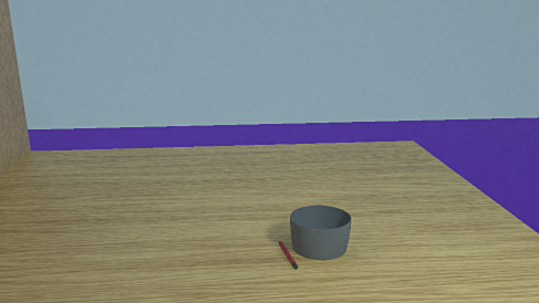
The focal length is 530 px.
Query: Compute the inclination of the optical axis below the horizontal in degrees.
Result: Around 16 degrees
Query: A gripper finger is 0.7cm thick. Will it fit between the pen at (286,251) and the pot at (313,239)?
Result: Yes
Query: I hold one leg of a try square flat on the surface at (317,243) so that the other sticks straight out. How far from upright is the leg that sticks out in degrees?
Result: Around 85 degrees
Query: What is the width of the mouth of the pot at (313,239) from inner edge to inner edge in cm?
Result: Around 11.1cm
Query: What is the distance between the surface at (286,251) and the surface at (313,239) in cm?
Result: Around 6.4cm
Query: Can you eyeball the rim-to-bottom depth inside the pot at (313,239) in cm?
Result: Around 6.1cm
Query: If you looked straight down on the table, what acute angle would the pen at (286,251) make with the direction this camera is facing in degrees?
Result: Around 15 degrees
